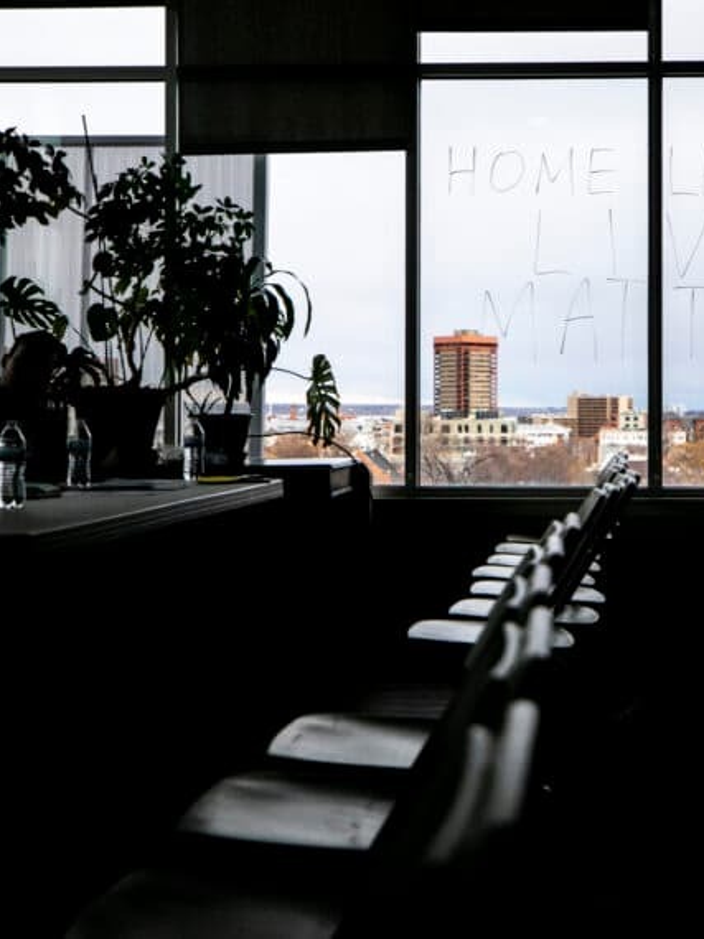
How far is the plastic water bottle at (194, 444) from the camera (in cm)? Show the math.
Edges: (194, 415), (194, 481)
True size ≈ 22.9 cm
Size in the image = 481 - 415 = 66 px
Focal length ≈ 1260 px
Distance = focal length * true size / size in the image = 1260 * 22.9 / 66 = 437.2 cm
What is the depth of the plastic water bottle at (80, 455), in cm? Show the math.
Edges: (75, 412), (74, 488)
True size ≈ 22.5 cm
Size in the image = sqrt((75 - 74)^2 + (488 - 412)^2) = 76 px
Distance = focal length * true size / size in the image = 1260 * 22.5 / 76 = 373.0 cm
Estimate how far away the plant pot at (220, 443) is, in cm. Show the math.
Edges: (224, 411), (224, 475)
True size ≈ 22.2 cm
Size in the image = 475 - 411 = 64 px
Distance = focal length * true size / size in the image = 1260 * 22.2 / 64 = 437.1 cm
